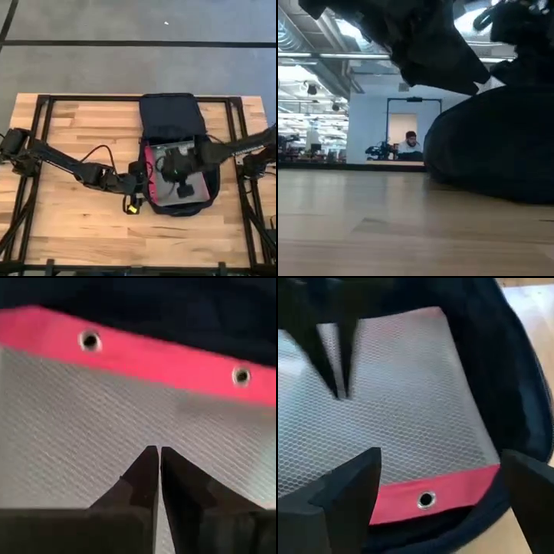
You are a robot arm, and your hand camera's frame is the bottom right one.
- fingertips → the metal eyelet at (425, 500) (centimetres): 8.1
